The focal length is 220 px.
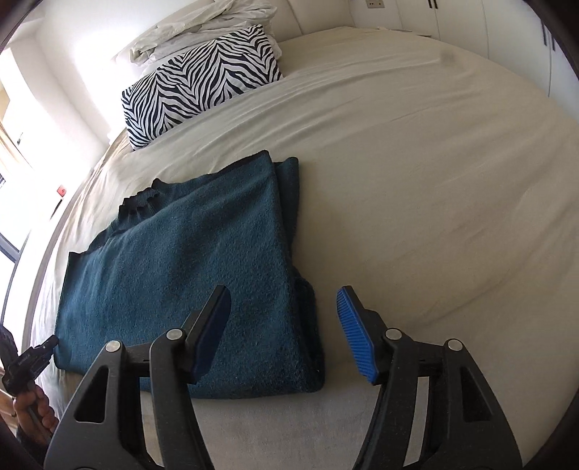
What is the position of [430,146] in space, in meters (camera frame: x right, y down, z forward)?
(0.169, -0.103, 0.204)

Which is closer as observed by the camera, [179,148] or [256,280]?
[256,280]

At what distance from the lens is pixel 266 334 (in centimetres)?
14.6

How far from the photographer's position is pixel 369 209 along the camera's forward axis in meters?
0.189

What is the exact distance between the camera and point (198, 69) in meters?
0.549

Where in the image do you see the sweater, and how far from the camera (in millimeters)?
[181,260], 219 millimeters

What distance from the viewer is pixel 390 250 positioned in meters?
0.161

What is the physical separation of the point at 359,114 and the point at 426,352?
31.6cm

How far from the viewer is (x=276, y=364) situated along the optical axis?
0.430 feet

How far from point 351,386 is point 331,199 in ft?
0.530

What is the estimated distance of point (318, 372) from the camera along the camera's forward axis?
0.407ft

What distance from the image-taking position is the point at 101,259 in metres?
0.296

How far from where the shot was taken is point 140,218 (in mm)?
320

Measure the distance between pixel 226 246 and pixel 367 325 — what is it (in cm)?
15.8

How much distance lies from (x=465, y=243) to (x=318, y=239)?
12.8 cm

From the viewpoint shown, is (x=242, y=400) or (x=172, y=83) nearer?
(x=242, y=400)

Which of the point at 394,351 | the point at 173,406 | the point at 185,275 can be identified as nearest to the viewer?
the point at 173,406

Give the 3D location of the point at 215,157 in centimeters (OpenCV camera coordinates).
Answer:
(-11.5, -13.0, 34.7)
